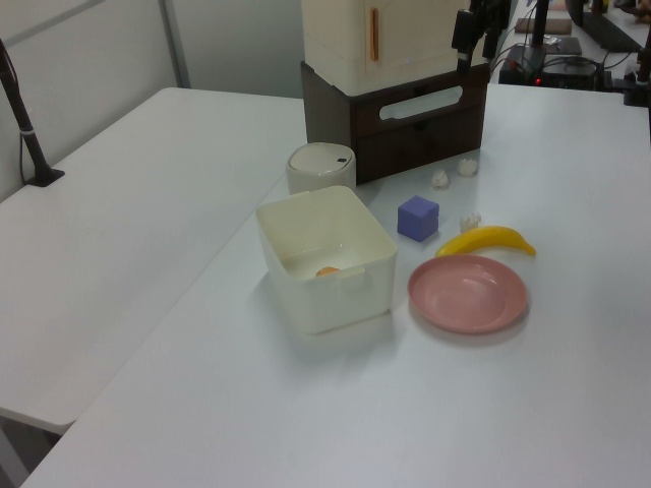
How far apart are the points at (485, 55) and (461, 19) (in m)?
0.143
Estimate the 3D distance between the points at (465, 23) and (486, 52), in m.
0.138
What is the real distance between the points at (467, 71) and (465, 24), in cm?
8.3
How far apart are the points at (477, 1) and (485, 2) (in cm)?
1.5
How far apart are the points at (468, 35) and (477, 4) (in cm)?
5.0
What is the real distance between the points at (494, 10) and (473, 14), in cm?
7.2
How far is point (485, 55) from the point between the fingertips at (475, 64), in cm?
4.4
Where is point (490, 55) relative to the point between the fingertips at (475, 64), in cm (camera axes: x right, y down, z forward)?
3.2, -2.2, 2.1
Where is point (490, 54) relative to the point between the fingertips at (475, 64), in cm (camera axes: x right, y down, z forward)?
3.2, -2.4, 2.1
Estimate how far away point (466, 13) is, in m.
0.960
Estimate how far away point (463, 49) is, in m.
0.983
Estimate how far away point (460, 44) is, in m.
0.986
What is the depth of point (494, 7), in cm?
100.7
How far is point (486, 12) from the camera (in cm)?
99.1
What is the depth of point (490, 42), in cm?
107.3
